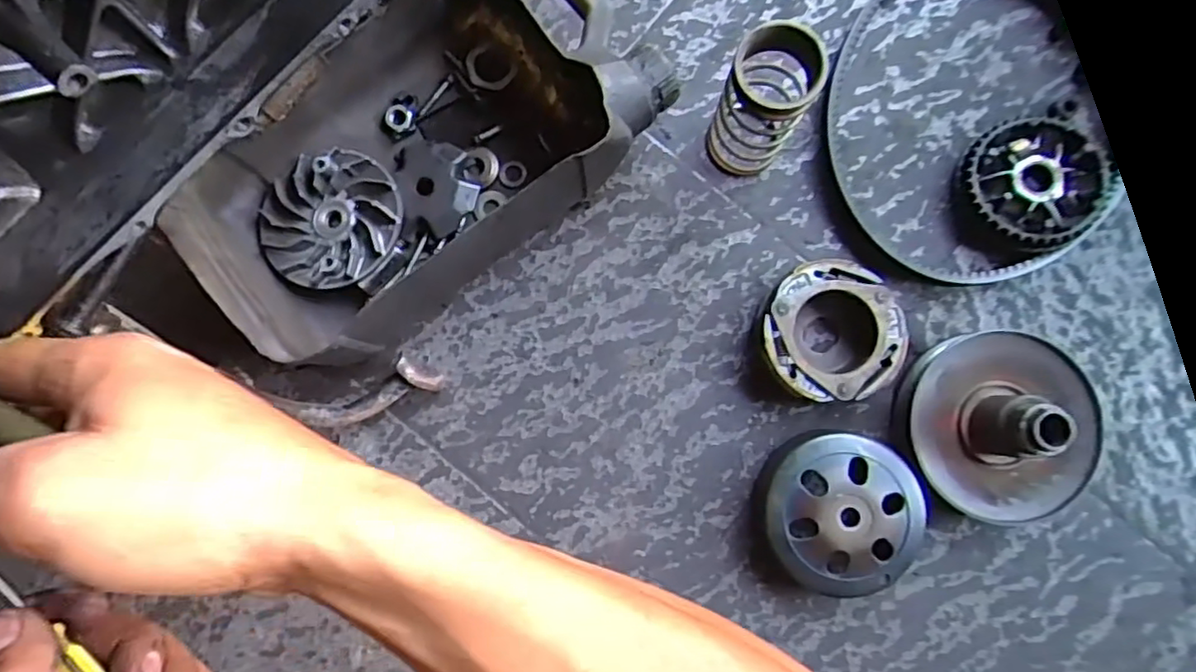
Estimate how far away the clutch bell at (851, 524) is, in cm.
48.6
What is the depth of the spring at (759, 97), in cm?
46.6
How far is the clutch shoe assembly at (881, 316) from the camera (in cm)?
49.8
